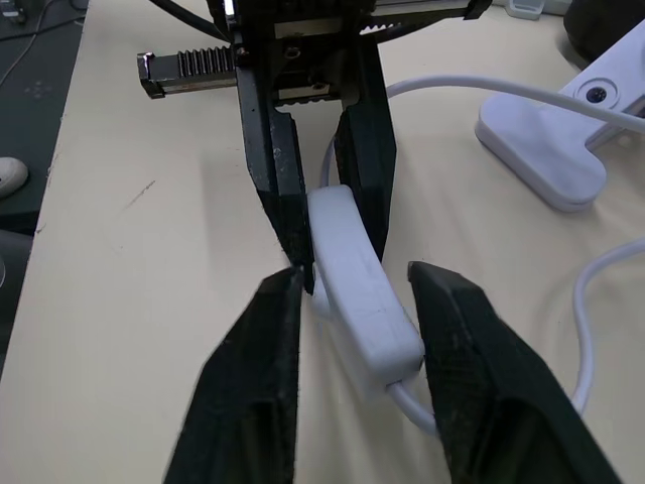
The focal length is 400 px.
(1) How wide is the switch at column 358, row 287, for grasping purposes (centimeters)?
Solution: 1.9
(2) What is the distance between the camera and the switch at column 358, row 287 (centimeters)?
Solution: 9.3
